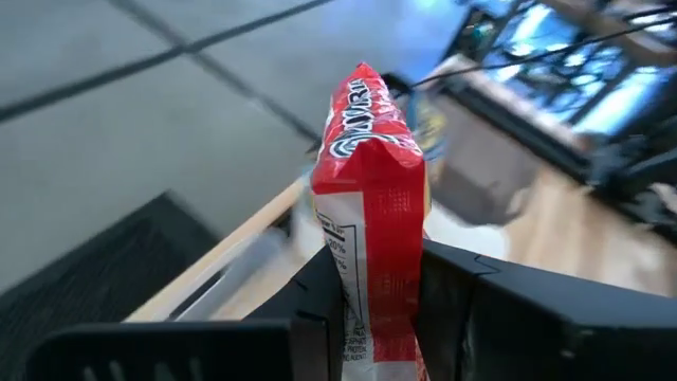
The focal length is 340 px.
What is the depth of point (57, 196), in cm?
112.9
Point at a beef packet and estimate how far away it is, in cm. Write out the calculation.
Position in the image: (367, 180)
Endpoints: (323, 229), (423, 218)
Apparent span = √((423 − 323)² + (229 − 218)²) = 101 px
Actual span ≈ 2.2 cm
Depth = focal length × actual span ÷ apparent span = 340 × 2.2 ÷ 101 = 7.4 cm
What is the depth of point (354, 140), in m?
0.075
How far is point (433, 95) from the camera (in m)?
0.638
